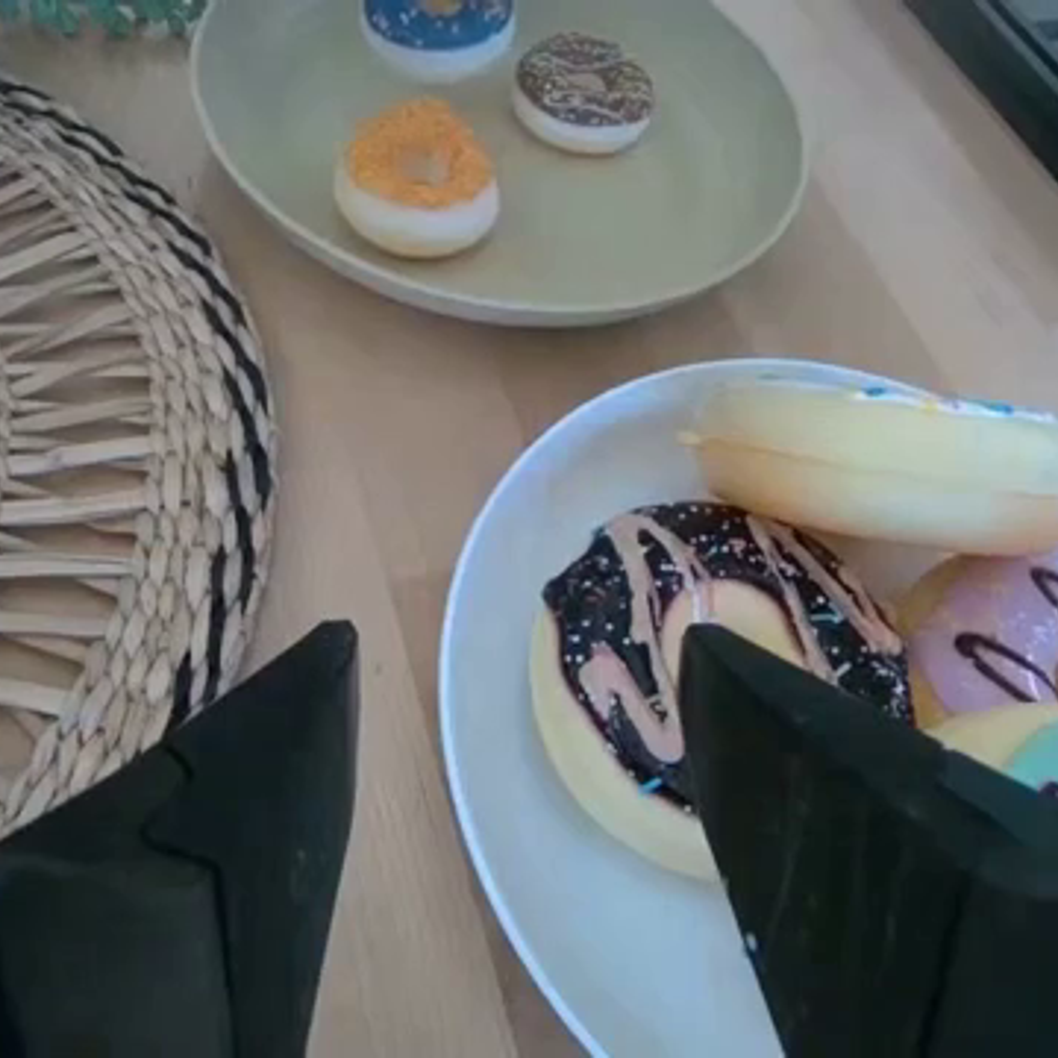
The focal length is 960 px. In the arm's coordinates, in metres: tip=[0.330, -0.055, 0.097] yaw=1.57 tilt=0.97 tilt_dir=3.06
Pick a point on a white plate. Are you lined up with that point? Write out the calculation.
White plate: at (486, 768)
Spot straight below the gripper: (412, 908)
Gap right in the image ~ 0.013 m
Gap up in the image ~ 0.024 m
Image right, in the arm's axes = (cos(yaw), sin(yaw)) = (cos(1.57), sin(1.57)) = (0.001, 1.000)
Image up, in the arm's axes = (-sin(yaw), cos(yaw)) = (-1.000, 0.001)
Move = gap right * image right + gap up * image up = 0.013 * (0.001, 1.000) + 0.024 * (-1.000, 0.001) = (-0.024, 0.013) m
New position = tip + move = (0.330, -0.055) + (-0.024, 0.013) = (0.306, -0.042) m
Distance to move = sqrt((-0.024)**2 + 0.013**2) = 0.027 m
Lined up (within 0.02 m)? 0.027 >= 0.02, so no
